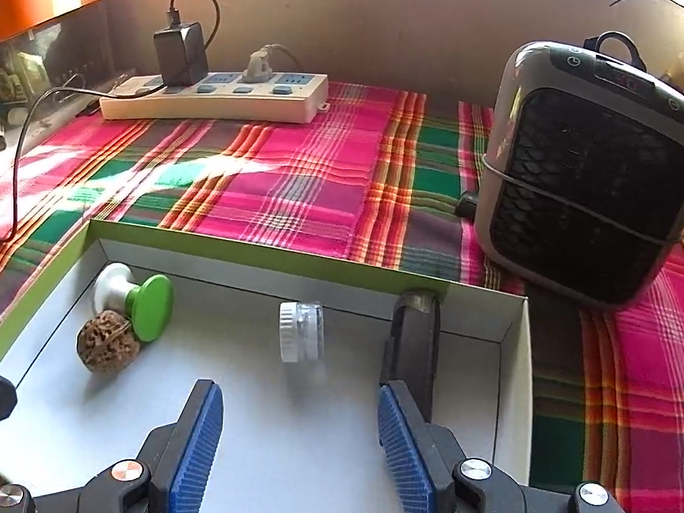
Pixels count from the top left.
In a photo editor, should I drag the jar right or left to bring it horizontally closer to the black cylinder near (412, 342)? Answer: right
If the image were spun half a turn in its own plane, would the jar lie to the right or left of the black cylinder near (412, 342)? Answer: right
